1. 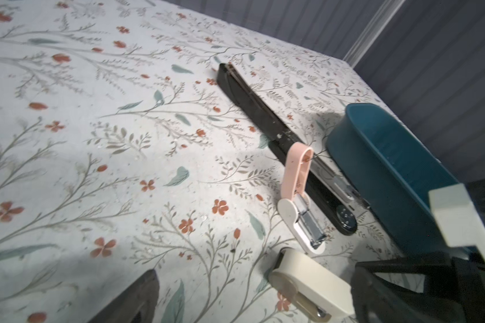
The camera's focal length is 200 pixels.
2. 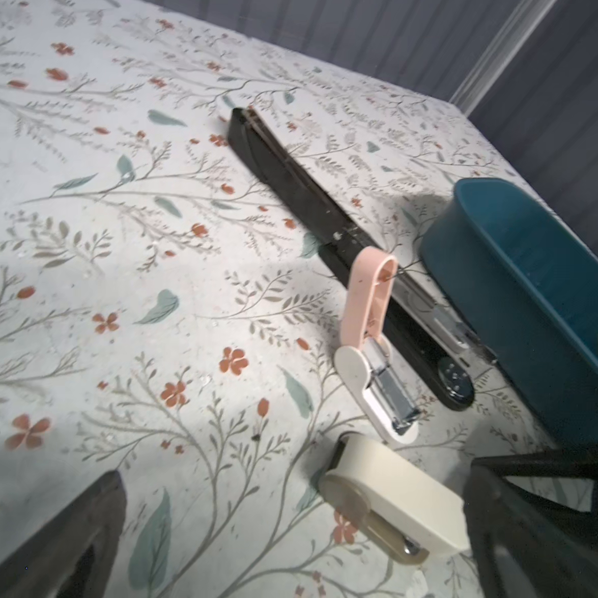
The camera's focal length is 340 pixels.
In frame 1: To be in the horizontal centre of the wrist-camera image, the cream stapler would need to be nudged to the left.
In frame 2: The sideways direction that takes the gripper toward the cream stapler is right.
